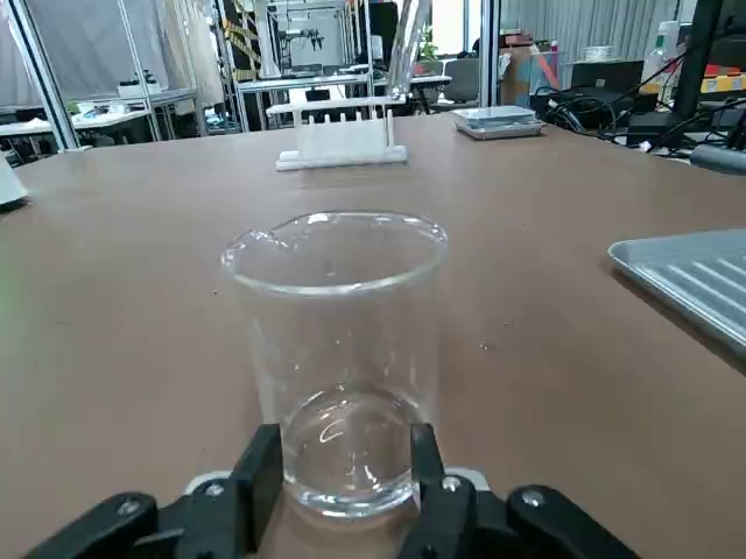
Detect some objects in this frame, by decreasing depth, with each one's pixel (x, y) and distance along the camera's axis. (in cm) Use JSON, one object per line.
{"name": "clear plastic bottle", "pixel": [655, 59], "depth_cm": 113.9}
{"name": "gray plastic tray", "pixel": [533, 128], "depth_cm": 86.5}
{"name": "gray plastic tray", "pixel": [702, 276], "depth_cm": 31.2}

